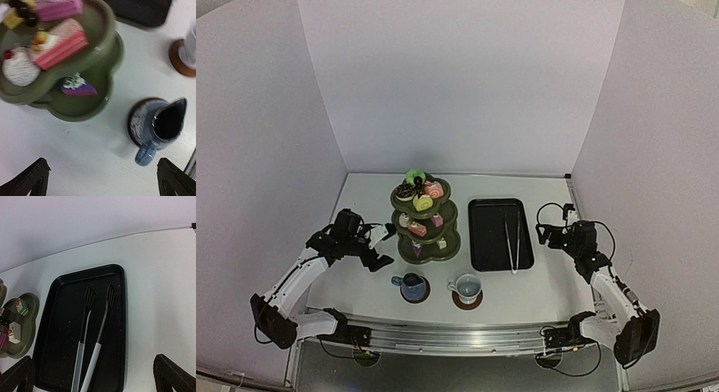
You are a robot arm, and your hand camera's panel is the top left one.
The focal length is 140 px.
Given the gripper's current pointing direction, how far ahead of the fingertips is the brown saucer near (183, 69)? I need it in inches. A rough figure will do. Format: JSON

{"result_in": 9}

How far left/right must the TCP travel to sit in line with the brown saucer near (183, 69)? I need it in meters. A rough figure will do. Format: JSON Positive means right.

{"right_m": 0.18}

